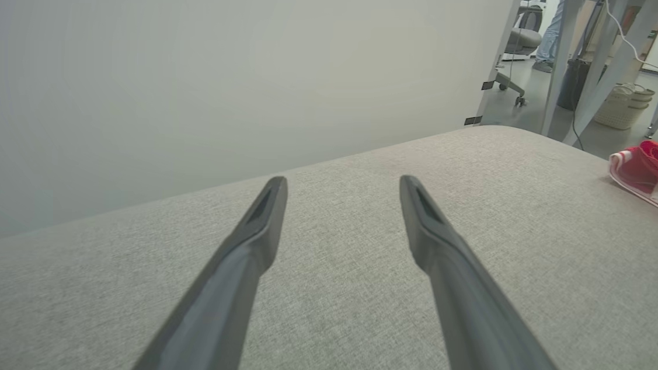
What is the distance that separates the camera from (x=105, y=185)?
419 mm

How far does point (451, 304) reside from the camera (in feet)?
0.22

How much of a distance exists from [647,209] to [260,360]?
0.42 metres

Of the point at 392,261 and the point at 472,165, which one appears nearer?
the point at 392,261

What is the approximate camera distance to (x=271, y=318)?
173 millimetres

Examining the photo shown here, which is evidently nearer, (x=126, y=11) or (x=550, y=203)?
(x=550, y=203)

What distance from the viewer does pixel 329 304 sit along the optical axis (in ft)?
0.60

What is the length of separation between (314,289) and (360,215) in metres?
0.09

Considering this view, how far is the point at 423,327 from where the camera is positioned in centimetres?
17.3

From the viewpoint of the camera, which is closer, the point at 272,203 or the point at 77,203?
the point at 272,203

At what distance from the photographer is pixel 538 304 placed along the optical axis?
189 millimetres

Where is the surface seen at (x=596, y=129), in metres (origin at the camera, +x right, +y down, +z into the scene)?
(1.676, -0.345, 1.676)

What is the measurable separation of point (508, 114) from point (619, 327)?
6.031ft

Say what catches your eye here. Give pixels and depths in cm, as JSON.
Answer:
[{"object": "pale wall panel", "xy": [222, 65], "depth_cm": 41.2}]

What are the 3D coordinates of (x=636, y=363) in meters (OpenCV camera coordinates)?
(0.182, 0.107, 0.159)

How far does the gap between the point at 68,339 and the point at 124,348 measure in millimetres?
34

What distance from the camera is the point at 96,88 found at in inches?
13.84

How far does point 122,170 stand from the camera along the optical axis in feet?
1.38
